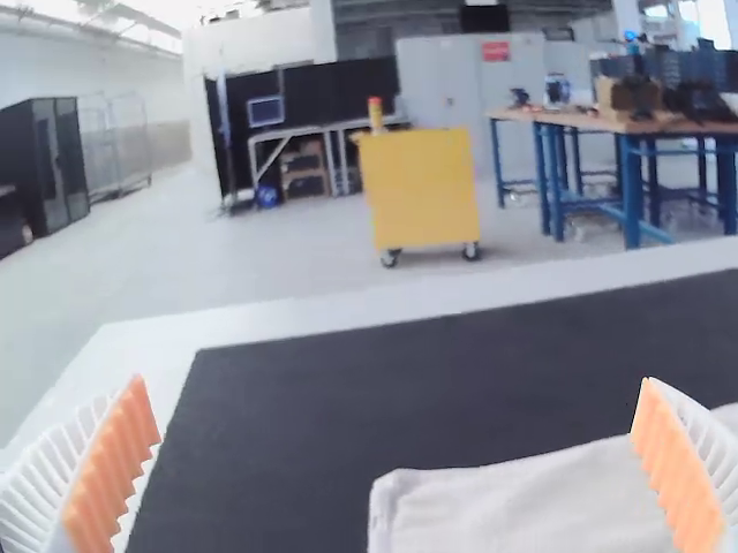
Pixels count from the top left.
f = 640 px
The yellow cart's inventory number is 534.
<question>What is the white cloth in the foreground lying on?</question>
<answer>The white cloth is lying on a dark mat.</answer>
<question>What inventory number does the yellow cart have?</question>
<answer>534</answer>
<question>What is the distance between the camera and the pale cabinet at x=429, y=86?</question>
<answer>I'd estimate 6.37 m.</answer>
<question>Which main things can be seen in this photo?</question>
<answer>A white cloth, a dark mat, a yellow cart on wheels, workbenches with blue legs, pale cabinets, a black cabinet and two gripper fingers are in view.</answer>
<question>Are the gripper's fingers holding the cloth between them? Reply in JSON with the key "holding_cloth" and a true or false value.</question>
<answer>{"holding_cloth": false}</answer>
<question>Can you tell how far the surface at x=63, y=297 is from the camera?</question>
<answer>I'd say 4.00 m.</answer>
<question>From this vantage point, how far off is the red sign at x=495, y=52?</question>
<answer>The depth is 6.32 m.</answer>
